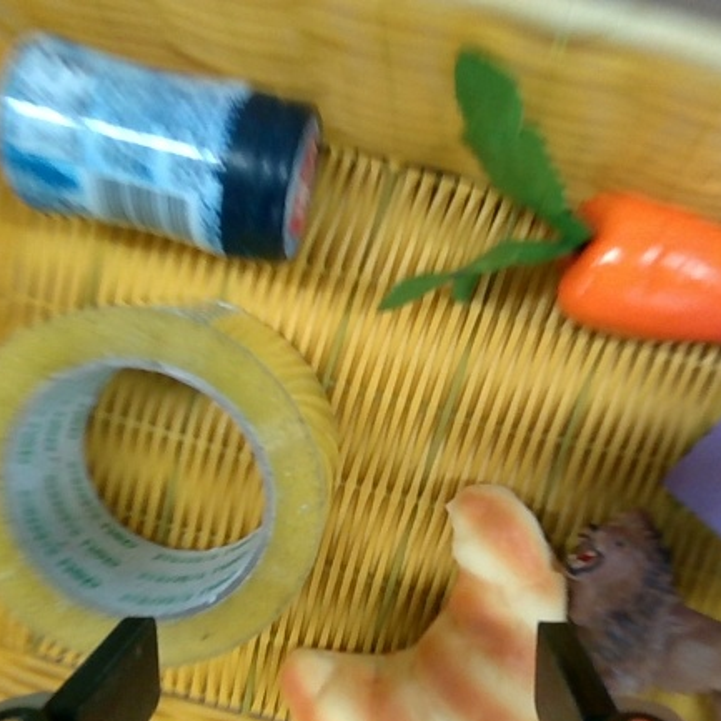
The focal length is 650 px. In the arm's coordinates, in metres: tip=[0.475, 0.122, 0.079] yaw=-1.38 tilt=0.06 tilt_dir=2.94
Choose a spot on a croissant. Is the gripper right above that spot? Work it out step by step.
Croissant: at (440, 650)
Where the gripper would land: (369, 526)
Error right in the image ~ 0.025 m
Error up in the image ~ -0.034 m
Image right, in the arm's axes = (cos(yaw), sin(yaw)) = (cos(-1.38), sin(-1.38)) = (0.190, -0.982)
Image up, in the arm's axes = (-sin(yaw), cos(yaw)) = (0.982, 0.190)
Move = error right * image right + error up * image up = 0.025 * (0.190, -0.982) + (-0.034) * (0.982, 0.190) = (-0.029, -0.031) m
Target = tip + move = (0.475, 0.122) + (-0.029, -0.031) = (0.446, 0.091) m
Distance to move = sqrt((-0.029)**2 + (-0.031)**2) = 0.042 m
Lined up (within 0.02 m)? 0.042 >= 0.02, so no
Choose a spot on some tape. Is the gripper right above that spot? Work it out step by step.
Tape: at (134, 477)
Where the gripper would land: (369, 526)
Error right in the image ~ -0.089 m
Error up in the image ~ 0.019 m
Image right, in the arm's axes = (cos(yaw), sin(yaw)) = (cos(-1.38), sin(-1.38)) = (0.190, -0.982)
Image up, in the arm's axes = (-sin(yaw), cos(yaw)) = (0.982, 0.190)
Move = error right * image right + error up * image up = -0.089 * (0.190, -0.982) + 0.019 * (0.982, 0.190) = (0.002, 0.091) m
Target = tip + move = (0.475, 0.122) + (0.002, 0.091) = (0.477, 0.213) m
Distance to move = sqrt(0.002**2 + 0.091**2) = 0.091 m
Lined up (within 0.02 m)? 0.091 >= 0.02, so no
